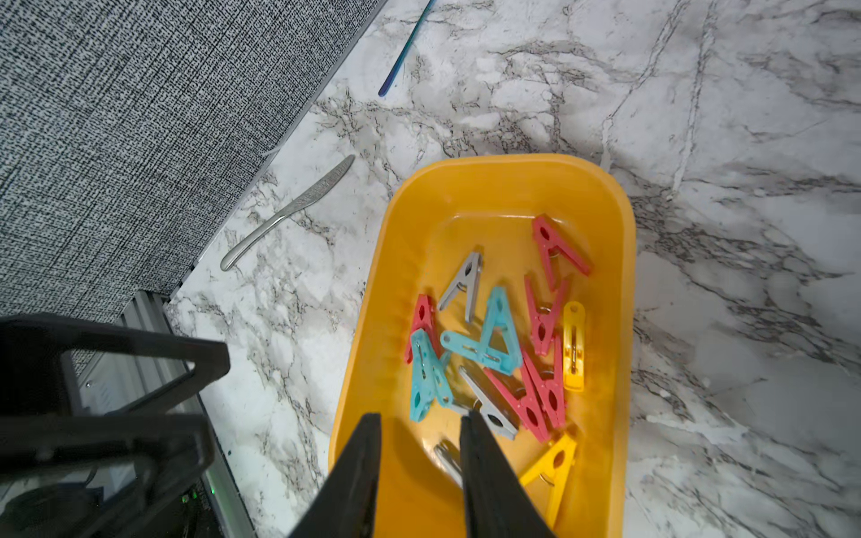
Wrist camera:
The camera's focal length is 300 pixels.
Prompt: From the camera's view, if the gripper moved a little rightward, would the space between it and the yellow clothespin near (551, 467) get larger or smaller?
a. larger
b. smaller
Response: b

Prompt: Tearing strips off a print of this image starting at its top, which of the red clothespin near (551, 243) or the yellow clothespin near (551, 467) is torn away first?
a. the red clothespin
b. the yellow clothespin
Response: a

